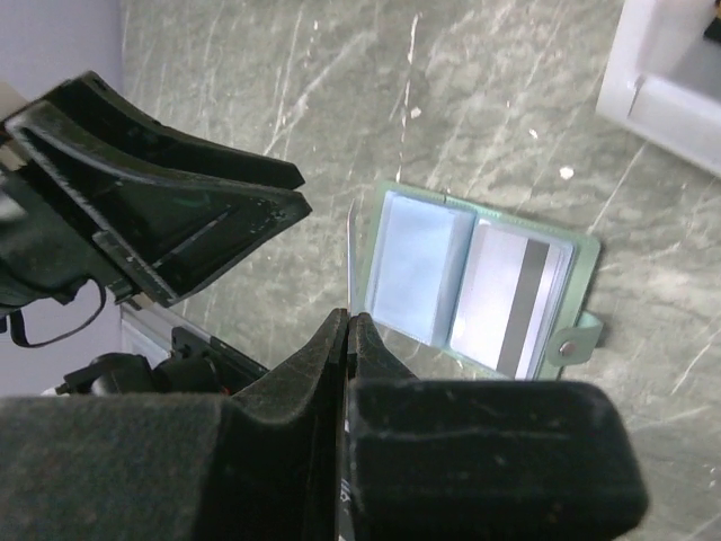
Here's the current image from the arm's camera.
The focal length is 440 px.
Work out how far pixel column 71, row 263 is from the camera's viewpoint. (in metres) Approximately 0.205 meters.
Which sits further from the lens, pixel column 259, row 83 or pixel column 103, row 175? Pixel column 259, row 83.
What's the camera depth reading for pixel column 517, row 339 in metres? Approximately 0.264 meters.
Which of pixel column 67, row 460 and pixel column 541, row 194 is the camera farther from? Pixel column 541, row 194.
